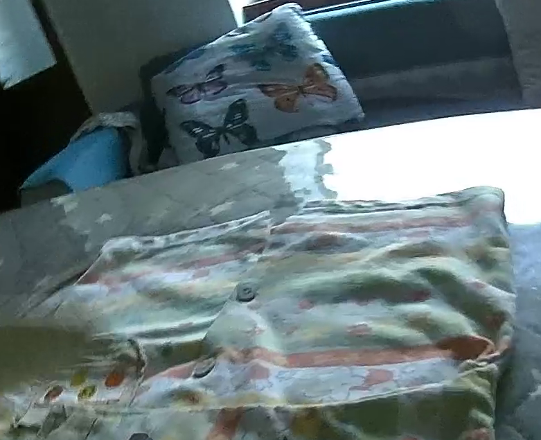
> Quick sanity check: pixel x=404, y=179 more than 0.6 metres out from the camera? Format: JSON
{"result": false}
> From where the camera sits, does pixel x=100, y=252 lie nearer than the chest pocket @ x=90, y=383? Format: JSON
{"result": false}
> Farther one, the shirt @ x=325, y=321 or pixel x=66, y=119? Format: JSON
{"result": "pixel x=66, y=119"}
